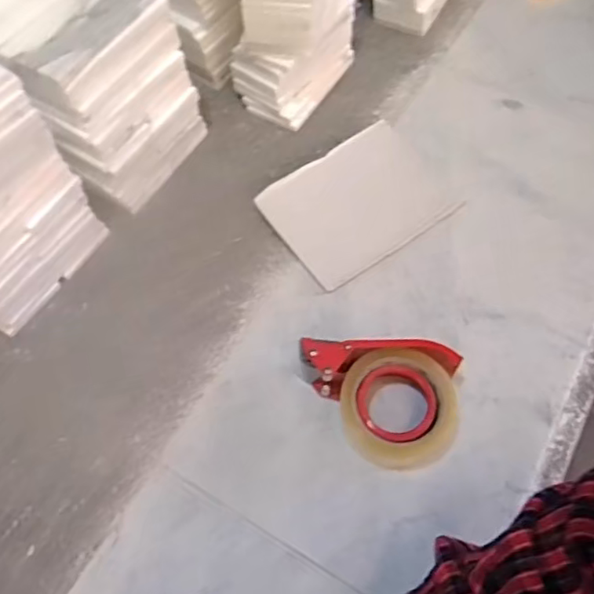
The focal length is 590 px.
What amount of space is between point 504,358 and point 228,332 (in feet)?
0.923

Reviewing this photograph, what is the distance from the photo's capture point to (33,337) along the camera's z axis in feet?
2.057

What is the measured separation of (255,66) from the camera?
714 mm

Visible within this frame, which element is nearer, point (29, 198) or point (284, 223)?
point (29, 198)

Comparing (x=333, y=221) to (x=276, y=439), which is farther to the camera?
(x=333, y=221)

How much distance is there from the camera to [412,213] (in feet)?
2.194

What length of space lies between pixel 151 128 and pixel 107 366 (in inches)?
10.46

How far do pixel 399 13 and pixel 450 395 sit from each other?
22.21 inches

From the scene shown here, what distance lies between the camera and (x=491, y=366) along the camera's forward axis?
588 mm

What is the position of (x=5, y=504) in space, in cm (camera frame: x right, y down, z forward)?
(-26.7, 19.1, 54.5)

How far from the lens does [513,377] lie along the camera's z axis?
0.583 metres

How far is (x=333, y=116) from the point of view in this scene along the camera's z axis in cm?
77.2

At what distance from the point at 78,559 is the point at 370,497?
26.3cm

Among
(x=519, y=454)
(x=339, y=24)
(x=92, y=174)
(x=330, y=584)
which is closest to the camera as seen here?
(x=330, y=584)

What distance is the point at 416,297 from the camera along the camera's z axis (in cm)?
62.7

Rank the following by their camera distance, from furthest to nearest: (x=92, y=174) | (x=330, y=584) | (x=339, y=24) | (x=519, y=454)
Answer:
(x=339, y=24) > (x=92, y=174) > (x=519, y=454) > (x=330, y=584)

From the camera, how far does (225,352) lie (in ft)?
2.005

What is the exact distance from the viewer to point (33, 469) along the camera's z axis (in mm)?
559

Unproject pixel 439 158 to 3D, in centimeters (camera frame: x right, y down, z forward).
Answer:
(17.0, -16.4, 70.8)

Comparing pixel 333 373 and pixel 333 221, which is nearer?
pixel 333 373

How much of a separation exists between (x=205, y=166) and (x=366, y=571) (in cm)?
48.8

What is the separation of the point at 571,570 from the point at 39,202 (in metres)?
0.536

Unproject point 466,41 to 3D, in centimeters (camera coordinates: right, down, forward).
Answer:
(23.7, -35.8, 83.3)
